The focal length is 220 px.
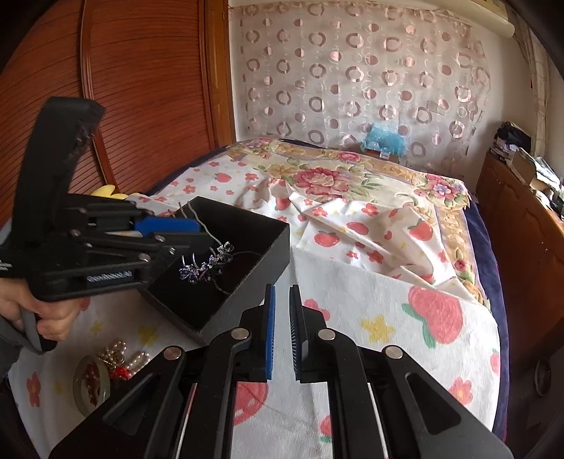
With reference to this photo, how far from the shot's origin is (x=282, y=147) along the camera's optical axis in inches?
49.98

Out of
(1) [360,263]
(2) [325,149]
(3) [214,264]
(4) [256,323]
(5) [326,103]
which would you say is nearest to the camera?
(4) [256,323]

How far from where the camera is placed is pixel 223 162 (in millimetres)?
1043

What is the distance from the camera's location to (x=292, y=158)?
1.180 metres

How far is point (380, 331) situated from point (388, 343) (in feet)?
0.050

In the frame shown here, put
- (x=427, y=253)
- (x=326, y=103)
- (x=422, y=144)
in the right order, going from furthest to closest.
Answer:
(x=326, y=103), (x=422, y=144), (x=427, y=253)

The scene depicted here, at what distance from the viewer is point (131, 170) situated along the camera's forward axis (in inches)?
30.90

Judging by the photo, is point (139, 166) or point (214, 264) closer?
point (214, 264)

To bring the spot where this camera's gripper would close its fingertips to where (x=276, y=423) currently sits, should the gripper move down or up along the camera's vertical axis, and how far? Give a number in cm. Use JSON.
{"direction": "down", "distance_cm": 10.3}

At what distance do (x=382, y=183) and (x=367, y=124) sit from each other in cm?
100.2

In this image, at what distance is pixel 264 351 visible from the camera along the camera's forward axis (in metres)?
0.073

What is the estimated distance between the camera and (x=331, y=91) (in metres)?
1.532

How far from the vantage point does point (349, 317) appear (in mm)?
188

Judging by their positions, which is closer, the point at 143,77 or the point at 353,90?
the point at 143,77

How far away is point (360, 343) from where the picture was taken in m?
0.167

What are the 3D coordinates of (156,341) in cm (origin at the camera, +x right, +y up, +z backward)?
(-12.1, -10.0, -16.8)

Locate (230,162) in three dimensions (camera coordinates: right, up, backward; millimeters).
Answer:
(-263, 384, -1051)

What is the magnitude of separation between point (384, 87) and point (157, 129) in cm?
168.6

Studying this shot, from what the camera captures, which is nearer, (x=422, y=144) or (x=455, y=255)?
(x=455, y=255)

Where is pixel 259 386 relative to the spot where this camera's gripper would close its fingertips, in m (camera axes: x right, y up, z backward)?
(-0.018, -0.081, -0.014)

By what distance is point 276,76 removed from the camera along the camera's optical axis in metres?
1.616

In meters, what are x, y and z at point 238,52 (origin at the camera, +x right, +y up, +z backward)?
(-0.424, 1.837, -1.545)

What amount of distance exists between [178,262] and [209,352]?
0.178 meters

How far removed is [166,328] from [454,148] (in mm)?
2107

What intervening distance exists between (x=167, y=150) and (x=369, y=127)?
1598mm

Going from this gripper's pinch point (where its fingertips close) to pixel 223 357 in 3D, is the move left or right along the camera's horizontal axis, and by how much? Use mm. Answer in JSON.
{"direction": "left", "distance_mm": 21}

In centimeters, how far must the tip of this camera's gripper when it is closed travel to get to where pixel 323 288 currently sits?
9.6
